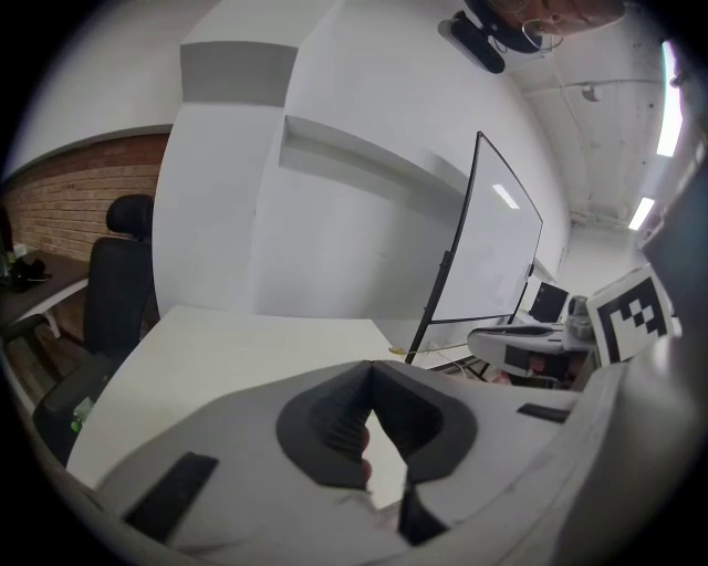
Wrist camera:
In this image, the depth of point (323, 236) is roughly 0.729 metres.
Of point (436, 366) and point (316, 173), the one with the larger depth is point (436, 366).
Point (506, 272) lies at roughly 0.872 metres from the camera.
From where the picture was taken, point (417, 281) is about 1.018 metres away.
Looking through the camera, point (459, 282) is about 0.697 metres away.
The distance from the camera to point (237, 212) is 0.434 metres.
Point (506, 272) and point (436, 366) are 1.044 metres apart.
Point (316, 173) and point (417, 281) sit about 0.816 metres from each other.
